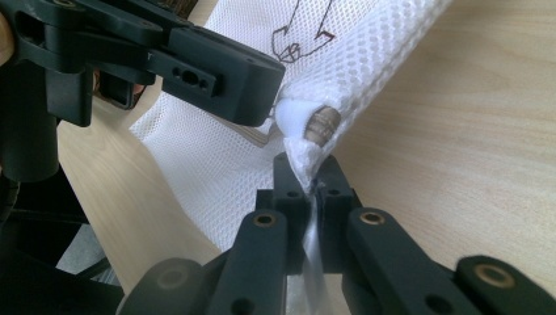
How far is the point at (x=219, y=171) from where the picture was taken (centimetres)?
22.0 centimetres
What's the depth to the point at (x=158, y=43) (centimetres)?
9.9 centimetres
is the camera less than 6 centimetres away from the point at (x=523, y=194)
No
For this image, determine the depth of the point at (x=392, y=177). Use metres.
0.150 metres
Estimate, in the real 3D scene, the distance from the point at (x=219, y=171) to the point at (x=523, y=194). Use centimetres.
17.9 centimetres
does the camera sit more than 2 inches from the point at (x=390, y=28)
Yes
